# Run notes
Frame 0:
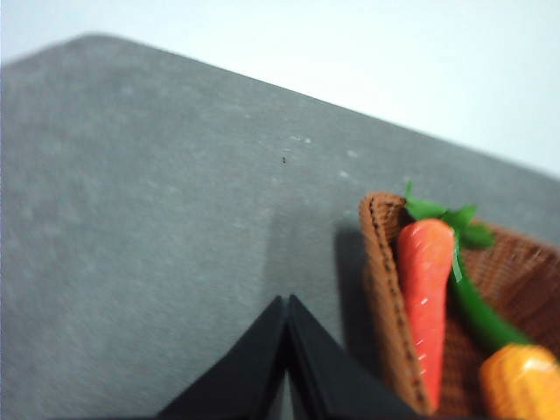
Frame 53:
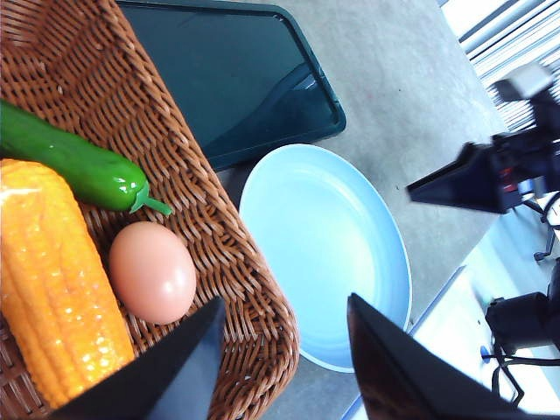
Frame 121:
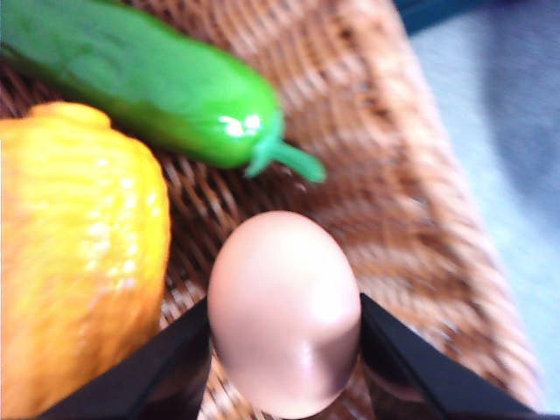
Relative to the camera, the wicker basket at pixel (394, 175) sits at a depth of 0.115m.
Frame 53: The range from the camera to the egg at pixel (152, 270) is 0.214m.
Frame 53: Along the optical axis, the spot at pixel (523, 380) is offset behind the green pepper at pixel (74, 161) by 0.308m.
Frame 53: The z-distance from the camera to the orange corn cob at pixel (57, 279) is 0.180m.
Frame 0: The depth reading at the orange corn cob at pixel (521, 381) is 0.229m.
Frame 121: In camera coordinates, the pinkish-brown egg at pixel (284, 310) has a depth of 0.088m.
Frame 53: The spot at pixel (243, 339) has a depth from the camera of 0.248m.
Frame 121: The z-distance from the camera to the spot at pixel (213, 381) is 0.152m.
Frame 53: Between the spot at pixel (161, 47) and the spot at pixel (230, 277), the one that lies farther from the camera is the spot at pixel (161, 47).
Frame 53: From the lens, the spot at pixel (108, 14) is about 0.243m away.
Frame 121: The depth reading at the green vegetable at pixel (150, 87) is 0.104m.
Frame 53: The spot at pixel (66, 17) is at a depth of 0.250m.
